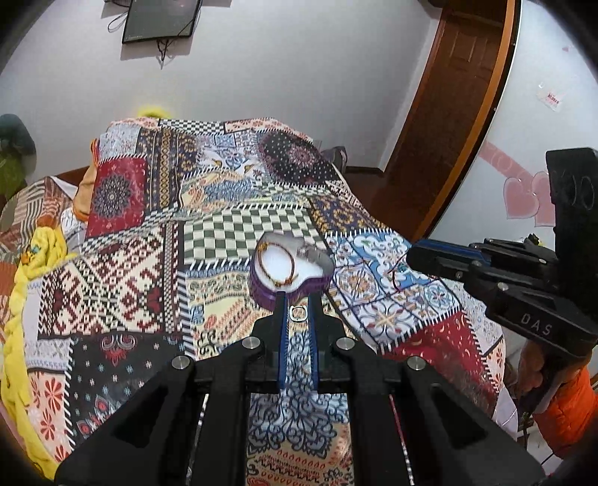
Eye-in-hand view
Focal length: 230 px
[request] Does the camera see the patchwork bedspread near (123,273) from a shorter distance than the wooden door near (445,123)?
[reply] yes
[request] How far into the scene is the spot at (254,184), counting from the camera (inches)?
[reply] ~19.2 inches
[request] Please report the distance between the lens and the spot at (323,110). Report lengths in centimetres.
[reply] ~149.7 centimetres
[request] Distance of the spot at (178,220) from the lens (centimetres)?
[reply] ~30.5 centimetres
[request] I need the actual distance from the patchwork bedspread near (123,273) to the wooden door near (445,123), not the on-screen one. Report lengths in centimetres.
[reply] ~208.3 centimetres
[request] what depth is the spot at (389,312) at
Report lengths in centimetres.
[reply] ~26.4 centimetres
